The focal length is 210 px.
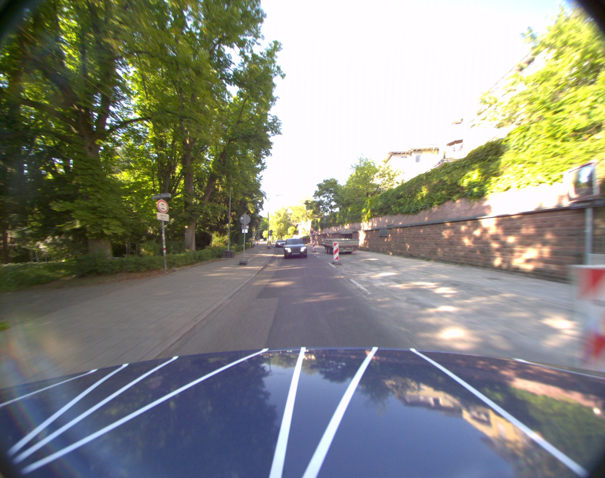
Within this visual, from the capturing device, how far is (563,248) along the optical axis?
258 inches

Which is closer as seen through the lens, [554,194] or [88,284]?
[554,194]

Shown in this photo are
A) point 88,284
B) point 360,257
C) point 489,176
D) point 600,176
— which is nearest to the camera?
point 600,176

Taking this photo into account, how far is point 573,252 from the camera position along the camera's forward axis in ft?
20.7

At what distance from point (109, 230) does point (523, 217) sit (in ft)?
56.2

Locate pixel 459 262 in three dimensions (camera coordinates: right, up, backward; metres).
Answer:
(7.88, -1.08, -10.78)

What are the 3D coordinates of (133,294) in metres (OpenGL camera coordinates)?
(-5.04, -1.58, -6.30)

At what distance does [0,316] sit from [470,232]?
16.1 m

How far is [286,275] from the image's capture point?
958 centimetres

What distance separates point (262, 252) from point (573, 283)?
21821mm

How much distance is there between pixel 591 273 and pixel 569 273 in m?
0.47

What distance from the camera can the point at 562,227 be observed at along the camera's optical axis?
6.56 metres

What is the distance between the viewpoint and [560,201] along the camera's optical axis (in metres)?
7.15

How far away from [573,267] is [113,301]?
1312 centimetres

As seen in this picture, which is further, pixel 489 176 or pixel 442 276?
pixel 489 176

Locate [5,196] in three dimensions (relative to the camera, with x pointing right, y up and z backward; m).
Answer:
(-14.00, 2.12, -9.97)

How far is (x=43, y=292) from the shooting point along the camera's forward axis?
8.30 meters

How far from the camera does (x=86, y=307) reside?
523 centimetres

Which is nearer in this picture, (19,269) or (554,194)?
(554,194)

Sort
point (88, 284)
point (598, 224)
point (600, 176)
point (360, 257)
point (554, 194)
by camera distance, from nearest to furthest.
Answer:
1. point (598, 224)
2. point (600, 176)
3. point (554, 194)
4. point (88, 284)
5. point (360, 257)

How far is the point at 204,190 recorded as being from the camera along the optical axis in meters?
18.9

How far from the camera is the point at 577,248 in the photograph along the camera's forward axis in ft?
20.3

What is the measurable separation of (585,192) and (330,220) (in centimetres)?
3408
